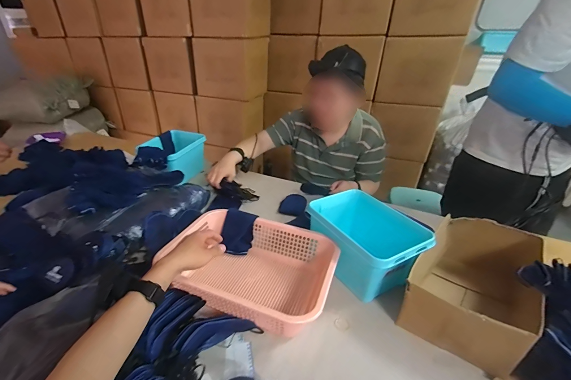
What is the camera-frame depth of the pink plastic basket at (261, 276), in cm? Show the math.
Edges: (154, 255), (324, 306)
Physical span across the view ≈ 44.4 cm
Apparent span = sqrt((324 - 154)^2 + (306 - 255)^2) = 177 px
Focal length ≈ 280 px
Depth = focal length * physical span / apparent span = 280 * 44.4 / 177 = 70.2 cm
